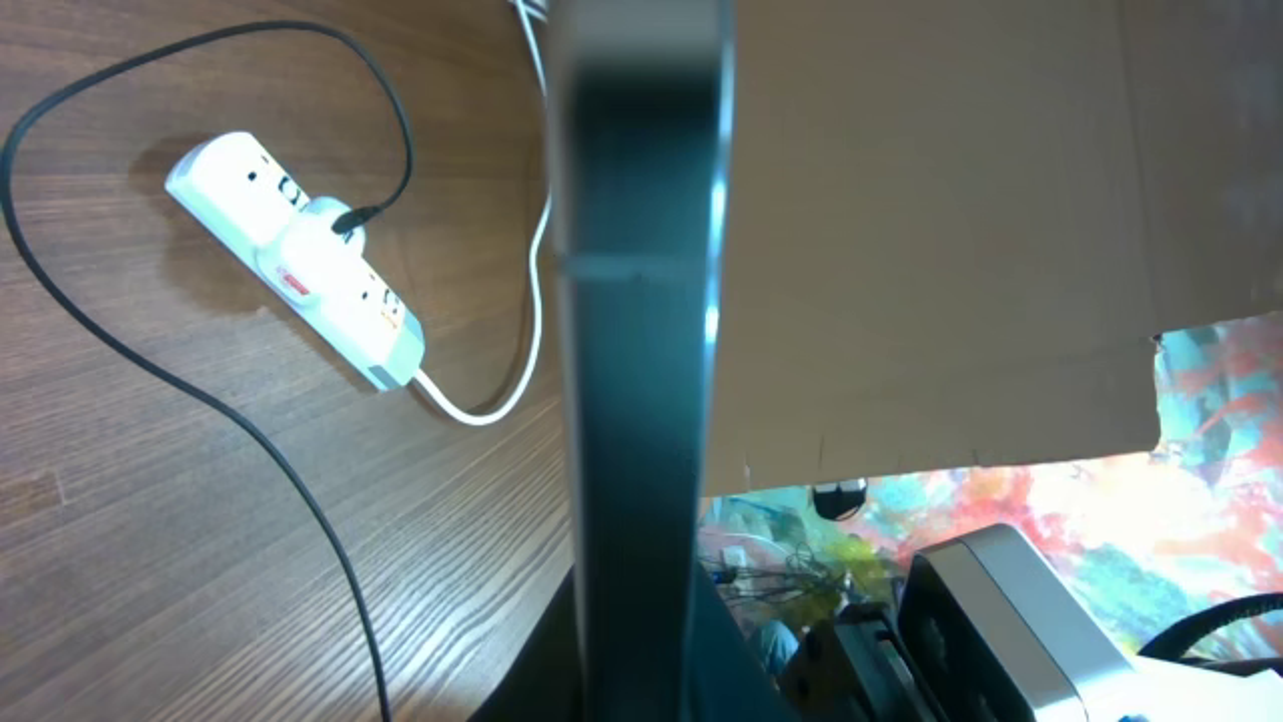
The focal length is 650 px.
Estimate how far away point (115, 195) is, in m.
0.36
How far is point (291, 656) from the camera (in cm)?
41.2
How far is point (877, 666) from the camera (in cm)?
17.8
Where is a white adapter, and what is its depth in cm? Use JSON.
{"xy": [229, 181], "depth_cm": 39.5}
